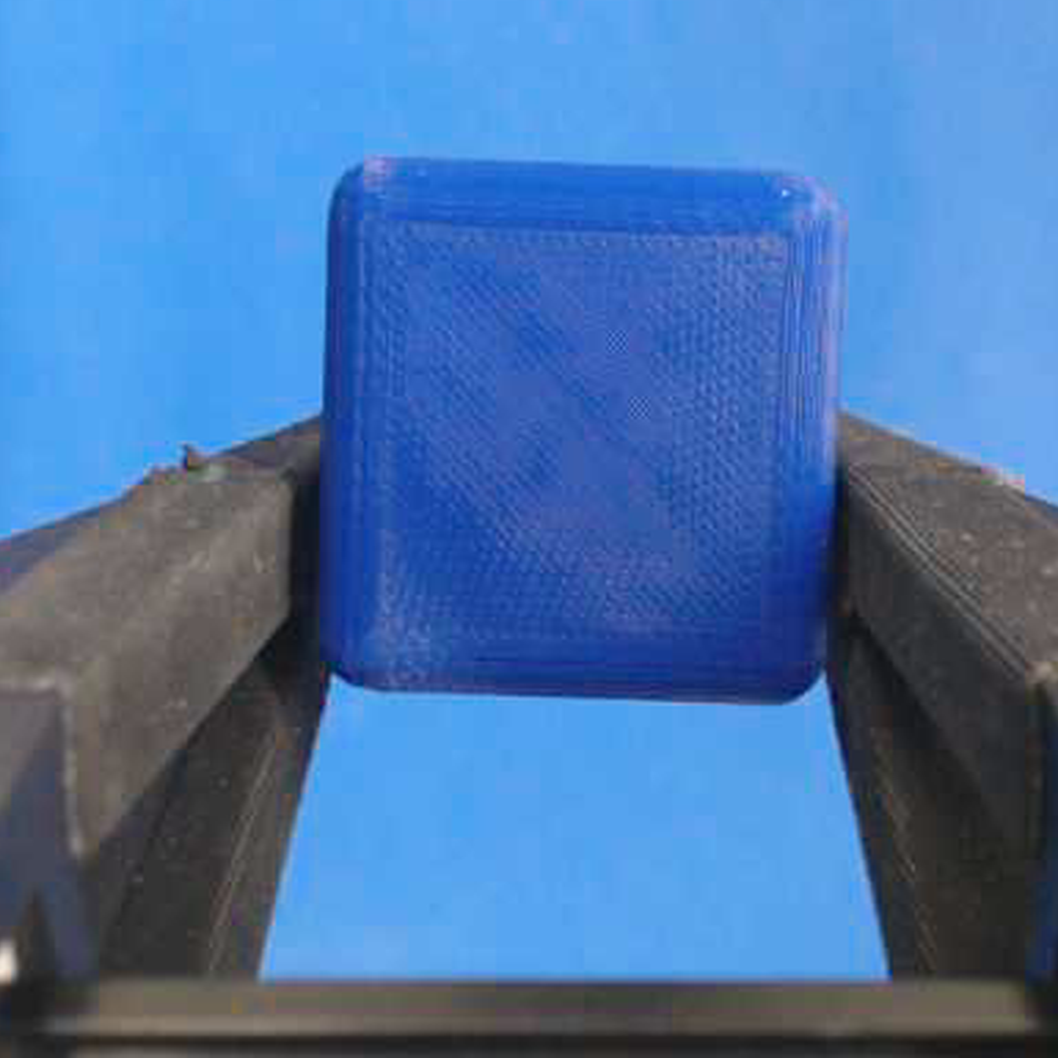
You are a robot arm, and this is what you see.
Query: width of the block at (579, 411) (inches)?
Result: 1.5 inches.
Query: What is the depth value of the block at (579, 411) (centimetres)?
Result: 12.9 centimetres.
